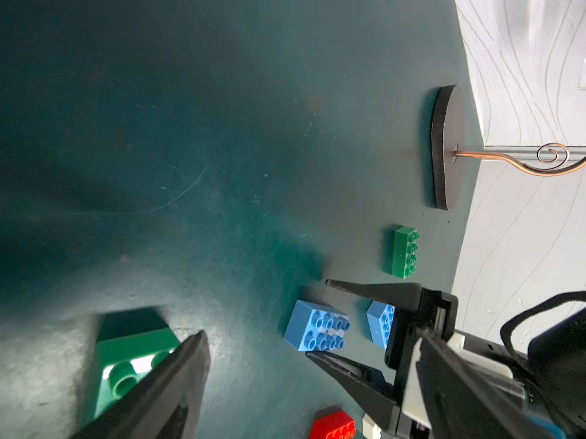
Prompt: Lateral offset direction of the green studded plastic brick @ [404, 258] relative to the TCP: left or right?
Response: Right.

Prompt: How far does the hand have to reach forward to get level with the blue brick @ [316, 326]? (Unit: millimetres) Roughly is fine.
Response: 79 millimeters.

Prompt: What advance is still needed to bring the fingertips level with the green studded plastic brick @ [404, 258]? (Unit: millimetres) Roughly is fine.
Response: 207 millimeters.

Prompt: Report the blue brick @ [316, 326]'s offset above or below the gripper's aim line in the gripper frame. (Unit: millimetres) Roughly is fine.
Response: Down by 81 millimeters.

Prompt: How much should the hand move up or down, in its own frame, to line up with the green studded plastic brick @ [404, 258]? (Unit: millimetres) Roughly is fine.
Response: Down by 110 millimeters.

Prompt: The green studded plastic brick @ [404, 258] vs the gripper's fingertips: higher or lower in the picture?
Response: Higher.

